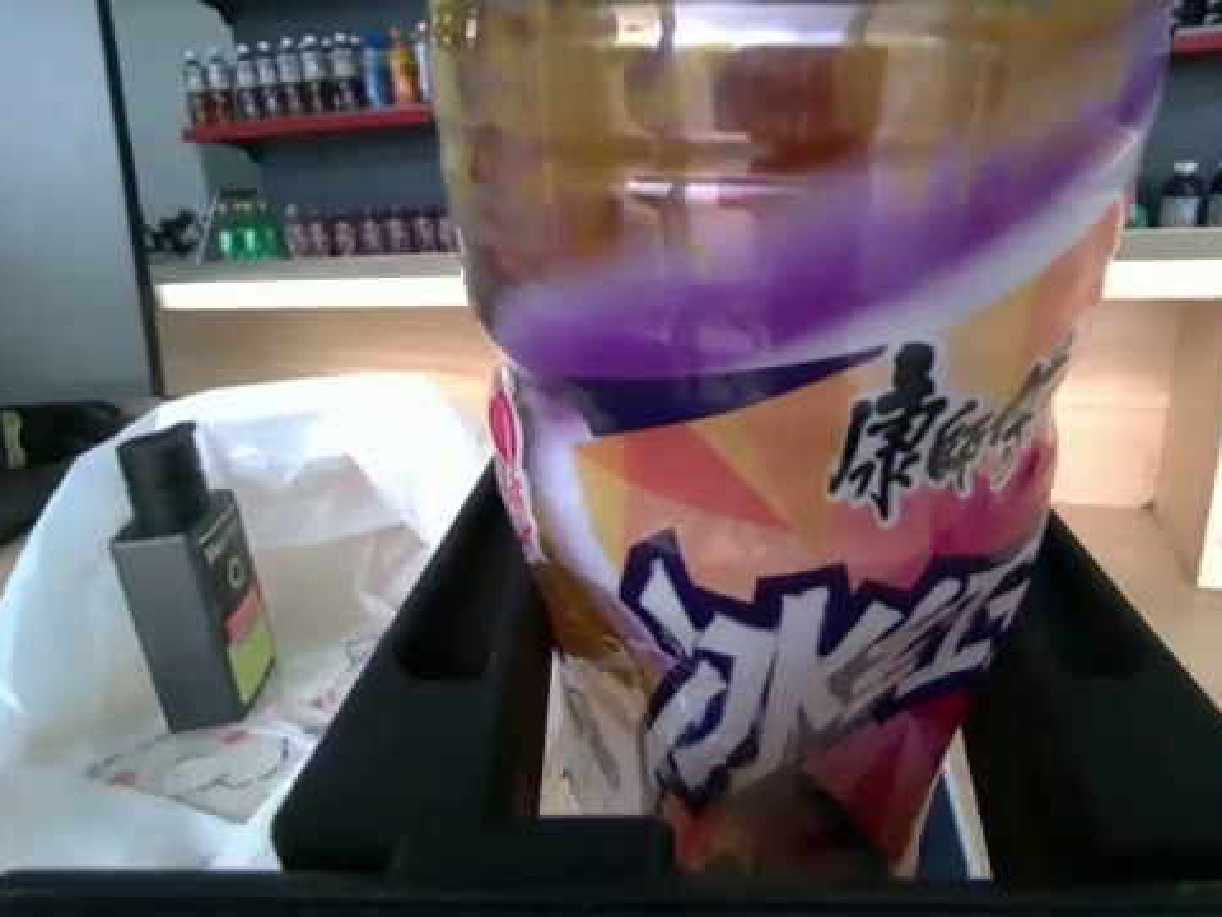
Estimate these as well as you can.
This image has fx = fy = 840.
Question: What is the real-world size of the dark bottle at (184, 559) at its longest, in cm?
Answer: around 15.1 cm

